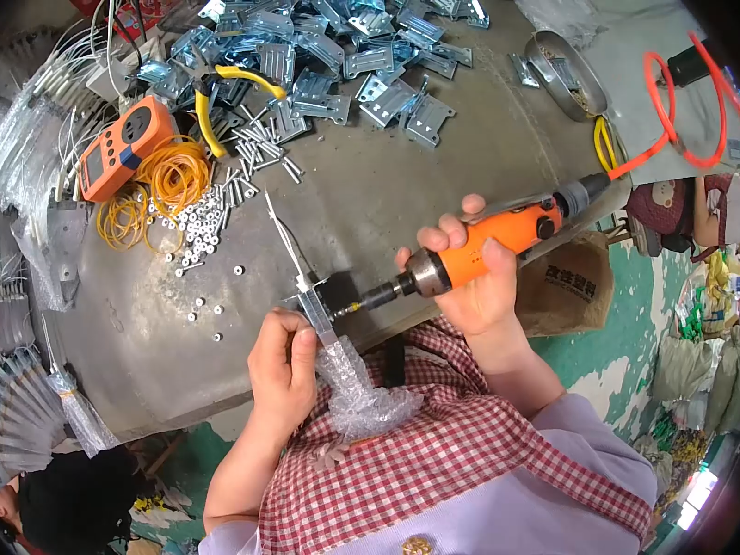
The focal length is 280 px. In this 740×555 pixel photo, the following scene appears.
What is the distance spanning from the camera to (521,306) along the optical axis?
0.953 metres

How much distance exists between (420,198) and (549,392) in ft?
0.894

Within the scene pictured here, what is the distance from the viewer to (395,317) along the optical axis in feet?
0.944

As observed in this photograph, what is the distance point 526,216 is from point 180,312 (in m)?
0.348

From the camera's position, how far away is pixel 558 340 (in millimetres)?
1160

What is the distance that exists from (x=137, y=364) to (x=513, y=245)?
41.8 centimetres

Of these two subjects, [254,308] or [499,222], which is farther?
[254,308]

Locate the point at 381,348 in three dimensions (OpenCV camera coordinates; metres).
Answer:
(0.015, 0.090, 0.355)

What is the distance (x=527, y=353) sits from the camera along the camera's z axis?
0.261 meters

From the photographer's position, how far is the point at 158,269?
253mm

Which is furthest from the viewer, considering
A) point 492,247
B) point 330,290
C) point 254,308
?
point 330,290

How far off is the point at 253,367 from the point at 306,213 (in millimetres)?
152

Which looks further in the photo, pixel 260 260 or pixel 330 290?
pixel 330 290

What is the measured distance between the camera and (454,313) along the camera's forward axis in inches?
9.50

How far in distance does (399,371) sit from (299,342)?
0.156 m

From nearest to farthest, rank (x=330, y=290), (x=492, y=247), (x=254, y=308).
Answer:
1. (x=492, y=247)
2. (x=254, y=308)
3. (x=330, y=290)

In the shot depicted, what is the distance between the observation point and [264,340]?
0.683ft

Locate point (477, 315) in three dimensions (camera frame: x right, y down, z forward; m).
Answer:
(0.095, 0.033, 0.236)

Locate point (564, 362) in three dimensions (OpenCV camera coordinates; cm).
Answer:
(106.7, 45.3, 122.8)

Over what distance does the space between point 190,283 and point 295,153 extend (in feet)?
0.582

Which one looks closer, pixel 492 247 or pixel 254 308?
pixel 492 247

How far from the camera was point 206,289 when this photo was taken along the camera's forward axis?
0.857 feet

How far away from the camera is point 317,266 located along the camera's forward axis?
274 mm
